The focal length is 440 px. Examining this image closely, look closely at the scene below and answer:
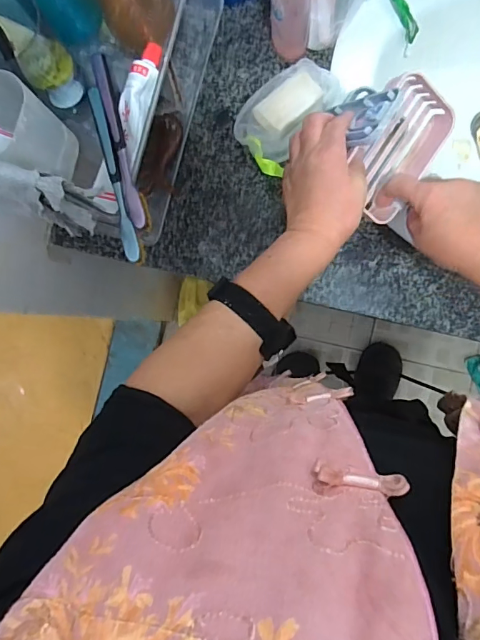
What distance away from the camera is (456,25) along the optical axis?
55.3cm

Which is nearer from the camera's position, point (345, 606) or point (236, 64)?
point (345, 606)

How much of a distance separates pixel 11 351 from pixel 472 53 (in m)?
1.397

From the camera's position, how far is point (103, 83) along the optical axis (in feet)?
1.362

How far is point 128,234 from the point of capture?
392 mm

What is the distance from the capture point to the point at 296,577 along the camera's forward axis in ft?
0.524

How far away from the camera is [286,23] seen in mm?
471

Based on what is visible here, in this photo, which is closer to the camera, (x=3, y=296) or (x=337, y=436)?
(x=337, y=436)

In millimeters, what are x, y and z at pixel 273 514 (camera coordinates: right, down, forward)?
(14, 81, 188)

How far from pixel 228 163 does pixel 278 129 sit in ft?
0.245

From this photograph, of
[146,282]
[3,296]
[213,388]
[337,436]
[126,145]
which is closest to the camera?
[337,436]

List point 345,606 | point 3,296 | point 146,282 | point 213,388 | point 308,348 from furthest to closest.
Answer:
point 308,348 > point 146,282 > point 3,296 > point 213,388 > point 345,606

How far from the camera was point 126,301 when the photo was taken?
85.9 centimetres

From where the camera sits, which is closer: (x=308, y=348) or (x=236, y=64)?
(x=236, y=64)

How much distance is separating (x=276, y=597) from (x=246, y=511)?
4.0cm

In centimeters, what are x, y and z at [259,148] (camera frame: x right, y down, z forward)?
(2.3, -20.2, 51.0)

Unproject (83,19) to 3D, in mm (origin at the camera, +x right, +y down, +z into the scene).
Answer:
(-150, -289, 413)

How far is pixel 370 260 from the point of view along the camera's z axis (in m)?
0.535

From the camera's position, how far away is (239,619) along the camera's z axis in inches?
5.92

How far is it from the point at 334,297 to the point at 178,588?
1.378ft

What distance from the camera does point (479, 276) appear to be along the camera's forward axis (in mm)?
348

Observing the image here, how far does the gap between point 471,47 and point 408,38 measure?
107mm

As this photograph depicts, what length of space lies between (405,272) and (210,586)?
0.452 m
